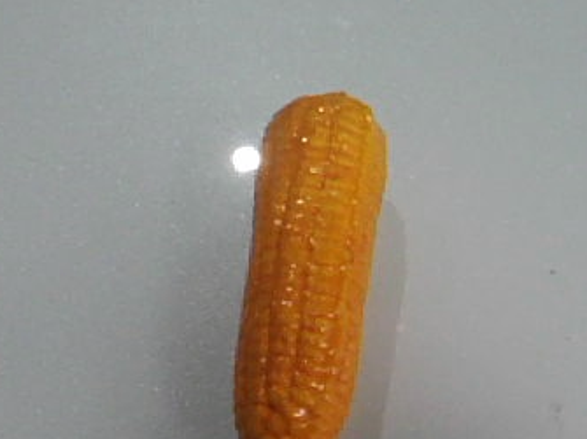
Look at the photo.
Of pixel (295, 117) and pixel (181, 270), pixel (295, 117) is higher.
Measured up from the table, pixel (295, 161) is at 4 centimetres.
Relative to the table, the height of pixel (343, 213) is 4 centimetres.
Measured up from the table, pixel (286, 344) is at 4 centimetres.
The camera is 29 centimetres above the table.
